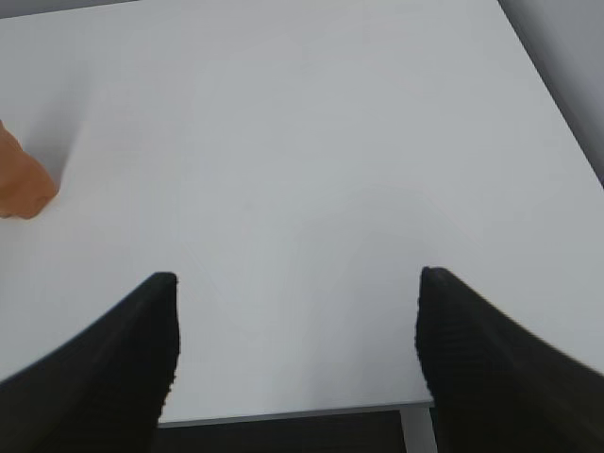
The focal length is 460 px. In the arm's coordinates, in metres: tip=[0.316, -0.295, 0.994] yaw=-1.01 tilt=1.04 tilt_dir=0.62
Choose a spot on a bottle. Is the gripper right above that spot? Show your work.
Bottle: at (19, 183)
Spot straight below the gripper: (333, 445)
Gap right in the image ≈ -0.279 m
Gap up in the image ≈ 0.226 m
Image right, in the arm's axes = (cos(yaw), sin(yaw)) = (cos(-1.01), sin(-1.01)) = (0.532, -0.847)
Image up, in the arm's axes = (-sin(yaw), cos(yaw)) = (0.847, 0.532)
Move = gap right × image right + gap up × image up = -0.279 × (0.532, -0.847) + 0.226 × (0.847, 0.532) = (0.043, 0.357) m
Target = tip + move = (0.316, -0.295) + (0.043, 0.357) = (0.359, 0.062) m
Distance to move = √(0.043² + 0.357²) = 0.360 m
Lined up (within 0.02 m)? 0.360 ≥ 0.02, so no
